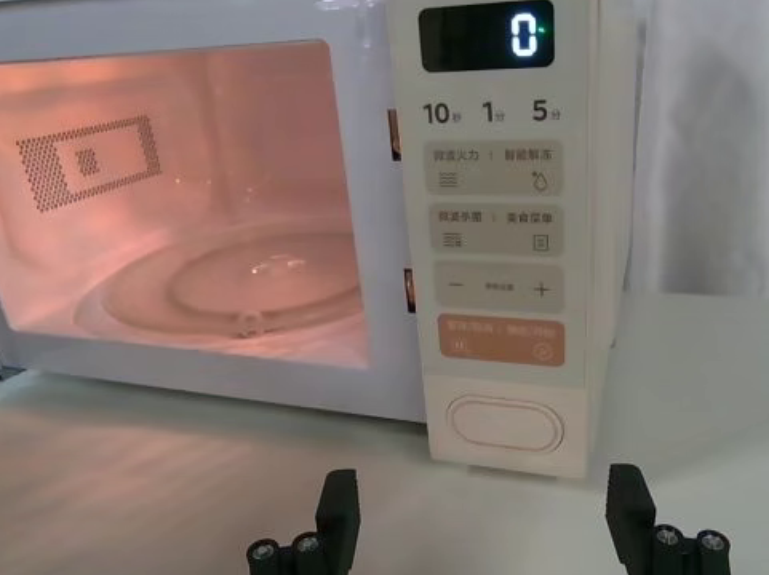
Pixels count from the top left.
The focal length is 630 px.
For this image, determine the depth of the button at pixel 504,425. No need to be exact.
About 31 centimeters
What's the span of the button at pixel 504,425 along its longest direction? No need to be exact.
About 6 centimeters
